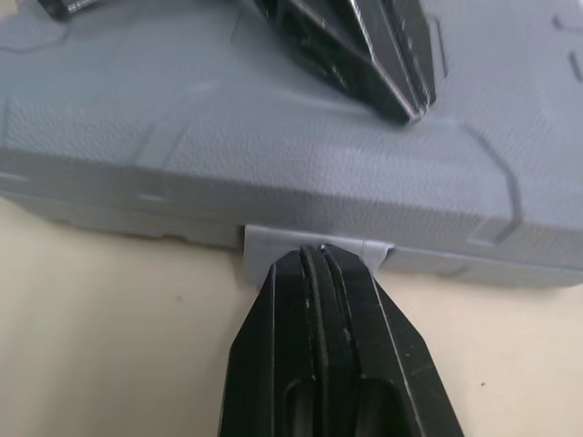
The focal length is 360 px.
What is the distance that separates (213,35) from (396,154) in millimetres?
59

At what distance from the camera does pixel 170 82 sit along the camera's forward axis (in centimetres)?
8.7

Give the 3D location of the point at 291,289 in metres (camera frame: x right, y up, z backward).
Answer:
(0.000, -0.014, -0.072)

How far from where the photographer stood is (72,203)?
9.6 cm

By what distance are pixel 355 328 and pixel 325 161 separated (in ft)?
0.124

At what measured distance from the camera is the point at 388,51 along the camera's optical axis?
82 millimetres

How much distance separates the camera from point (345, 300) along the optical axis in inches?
2.67

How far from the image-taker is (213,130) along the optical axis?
8.2 cm

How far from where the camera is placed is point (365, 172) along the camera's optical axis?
0.082 m

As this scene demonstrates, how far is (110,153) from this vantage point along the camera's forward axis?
7.9cm

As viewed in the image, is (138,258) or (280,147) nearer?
(280,147)

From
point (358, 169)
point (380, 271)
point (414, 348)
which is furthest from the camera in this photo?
point (380, 271)

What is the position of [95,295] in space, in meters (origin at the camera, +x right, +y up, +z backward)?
(-0.057, -0.022, -0.104)

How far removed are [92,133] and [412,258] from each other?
85 mm

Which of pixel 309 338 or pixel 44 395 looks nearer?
pixel 309 338

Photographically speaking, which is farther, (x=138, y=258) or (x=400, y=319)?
(x=138, y=258)

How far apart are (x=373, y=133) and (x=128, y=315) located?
0.272 ft

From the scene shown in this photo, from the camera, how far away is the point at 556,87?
10.1cm

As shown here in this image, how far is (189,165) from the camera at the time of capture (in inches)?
3.07

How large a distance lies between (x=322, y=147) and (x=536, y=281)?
0.264 ft

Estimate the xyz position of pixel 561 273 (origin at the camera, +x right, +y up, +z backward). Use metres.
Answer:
(0.076, -0.015, -0.099)

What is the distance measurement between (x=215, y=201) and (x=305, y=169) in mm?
23

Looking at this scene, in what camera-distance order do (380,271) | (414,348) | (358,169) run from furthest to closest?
(380,271) > (358,169) > (414,348)
